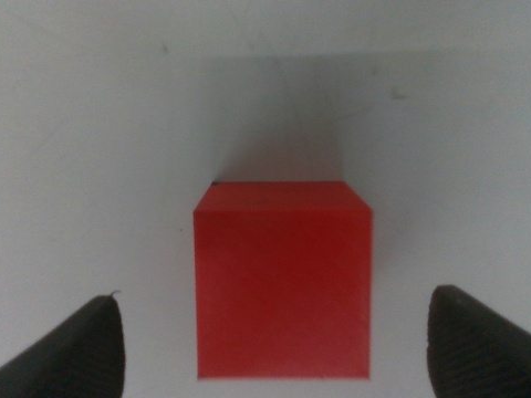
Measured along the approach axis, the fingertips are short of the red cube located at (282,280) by 0.009 metres.
